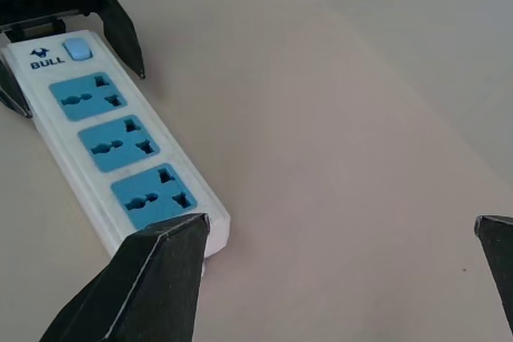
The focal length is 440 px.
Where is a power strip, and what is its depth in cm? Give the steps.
Position in the image: (132, 179)
Endpoints: (68, 180), (157, 116)
Apparent span = √((157 - 68)² + (180 - 116)²) = 110 px
Physical span ≈ 5.9 cm
Distance from the camera = focal length · physical span / apparent span = 440 · 5.9 / 110 = 23.6 cm
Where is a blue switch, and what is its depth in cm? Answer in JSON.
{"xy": [76, 46], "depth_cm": 27.1}
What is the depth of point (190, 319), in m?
0.090
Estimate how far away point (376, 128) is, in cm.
34.3
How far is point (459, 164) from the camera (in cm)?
33.8
